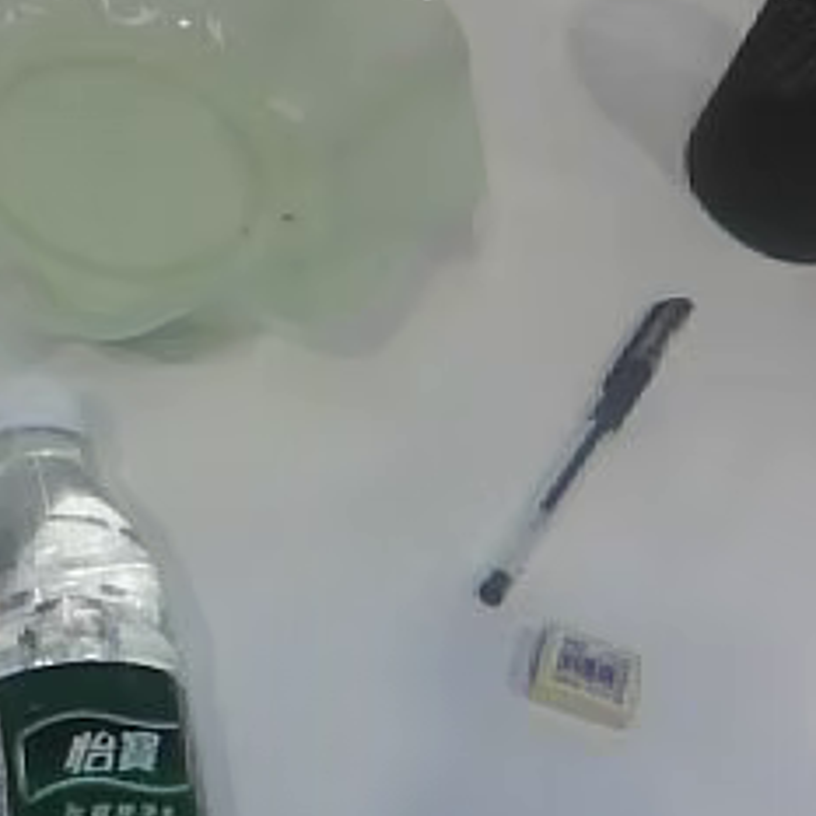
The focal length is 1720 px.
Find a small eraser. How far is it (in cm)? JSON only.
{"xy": [586, 677], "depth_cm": 51.1}
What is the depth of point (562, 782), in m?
0.503
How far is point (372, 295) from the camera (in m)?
0.573
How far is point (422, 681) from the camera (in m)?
0.506
